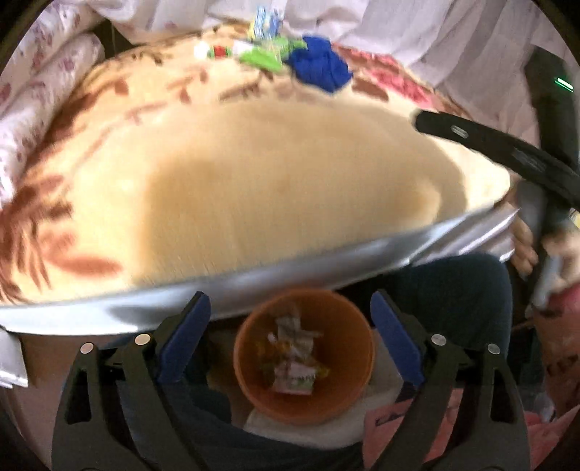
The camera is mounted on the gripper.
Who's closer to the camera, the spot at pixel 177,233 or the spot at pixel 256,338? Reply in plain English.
The spot at pixel 177,233, by the look of it.
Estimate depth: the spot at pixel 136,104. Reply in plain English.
Somewhere near 20.8 centimetres.
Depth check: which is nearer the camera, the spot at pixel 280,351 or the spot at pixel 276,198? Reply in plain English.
The nearer one is the spot at pixel 276,198.
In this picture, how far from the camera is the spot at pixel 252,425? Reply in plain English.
27.7 centimetres from the camera.
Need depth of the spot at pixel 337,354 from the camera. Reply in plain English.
Somewhere near 43.8 centimetres.
